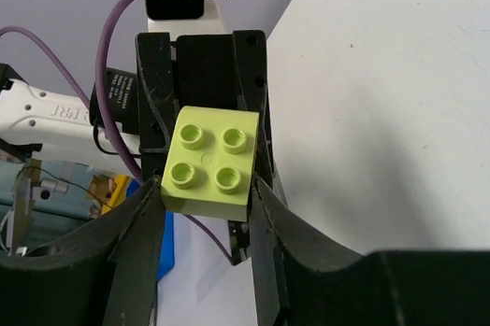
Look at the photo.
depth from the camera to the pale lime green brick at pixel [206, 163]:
13.7 cm
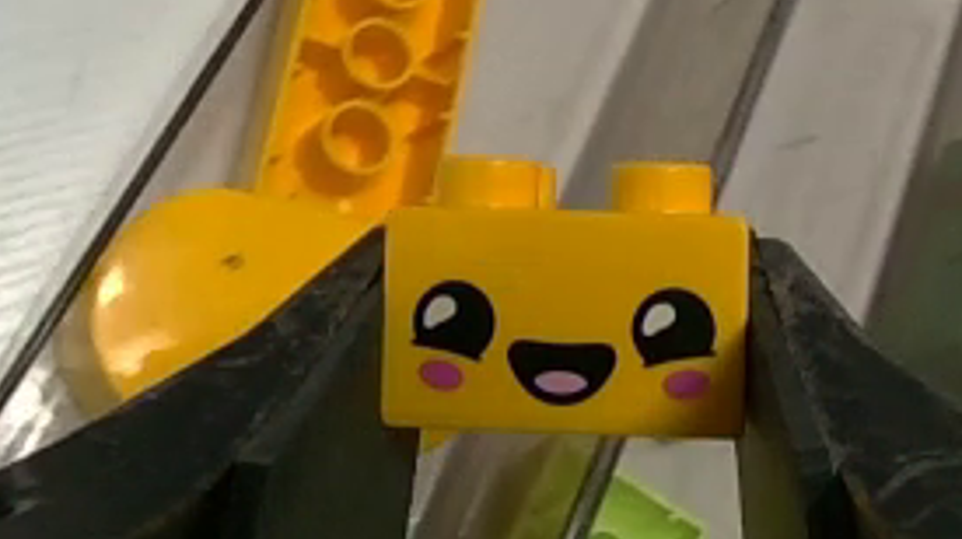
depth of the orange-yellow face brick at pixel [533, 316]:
12.2 cm
